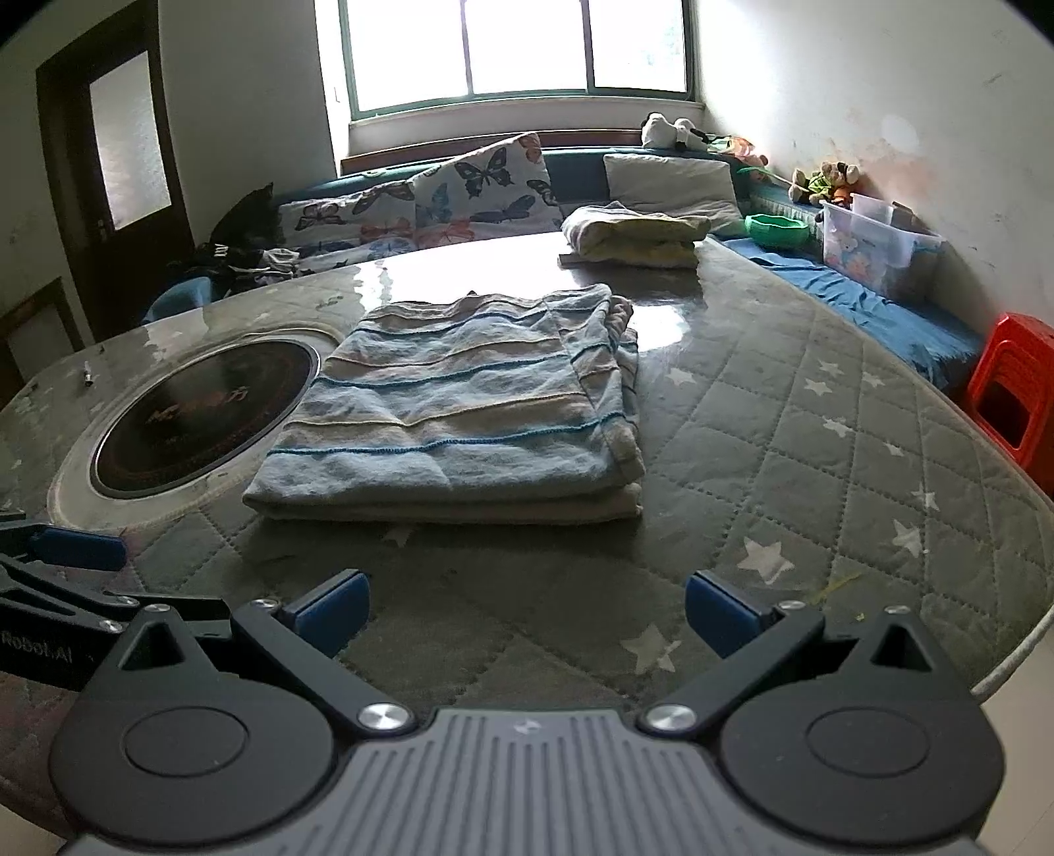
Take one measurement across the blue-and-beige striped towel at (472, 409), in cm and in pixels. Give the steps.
Actual size: about 20.9 cm
Edge pixels: (289, 420), (635, 401)
Size in the image = sqrt((635 - 289)^2 + (420 - 401)^2) = 347 px
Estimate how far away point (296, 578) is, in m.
0.207
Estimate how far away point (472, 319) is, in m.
0.331
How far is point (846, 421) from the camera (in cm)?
26.9
